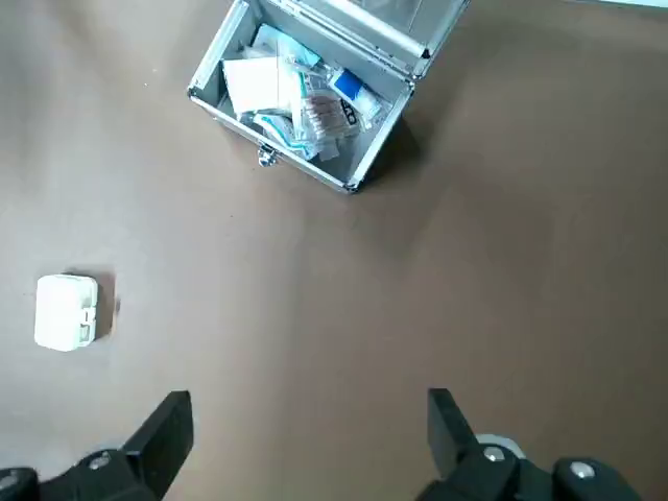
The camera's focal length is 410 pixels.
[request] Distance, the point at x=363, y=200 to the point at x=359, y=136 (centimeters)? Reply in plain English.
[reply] About 9.9cm, straight-line.
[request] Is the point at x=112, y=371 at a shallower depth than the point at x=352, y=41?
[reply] No
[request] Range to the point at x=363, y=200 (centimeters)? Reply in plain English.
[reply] That's 63.1cm.
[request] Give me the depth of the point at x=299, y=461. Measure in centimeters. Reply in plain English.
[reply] Close to 66.1cm.
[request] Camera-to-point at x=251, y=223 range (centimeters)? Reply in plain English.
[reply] Its depth is about 63.4cm.
